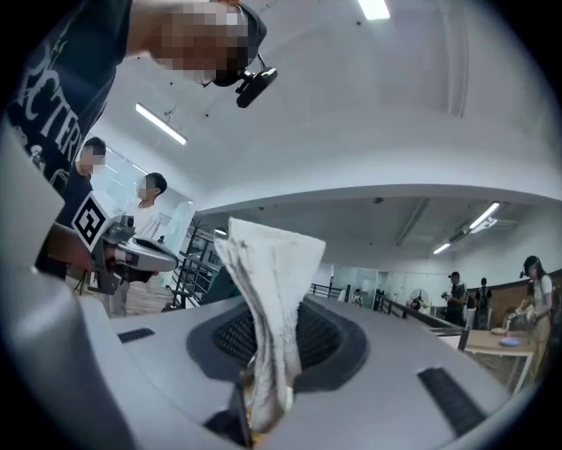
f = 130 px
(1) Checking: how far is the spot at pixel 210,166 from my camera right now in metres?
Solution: 3.29 metres
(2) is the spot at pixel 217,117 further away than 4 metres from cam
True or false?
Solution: false
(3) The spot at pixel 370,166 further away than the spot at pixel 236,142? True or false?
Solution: false
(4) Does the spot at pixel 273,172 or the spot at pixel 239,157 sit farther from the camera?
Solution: the spot at pixel 239,157
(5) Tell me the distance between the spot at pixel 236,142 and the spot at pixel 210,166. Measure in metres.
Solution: 1.14 metres
